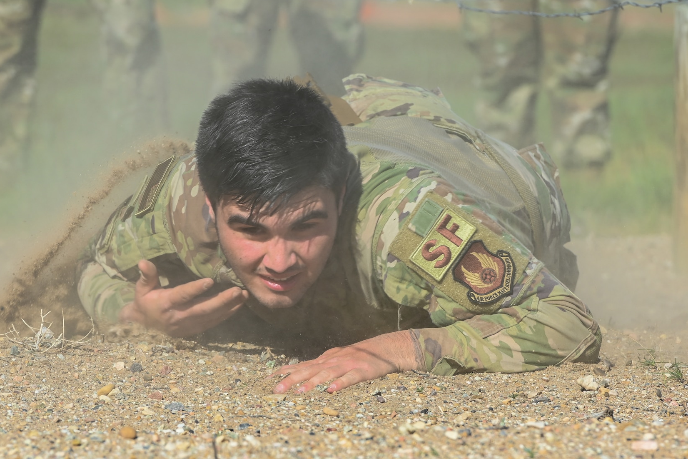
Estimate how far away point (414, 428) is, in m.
4.777
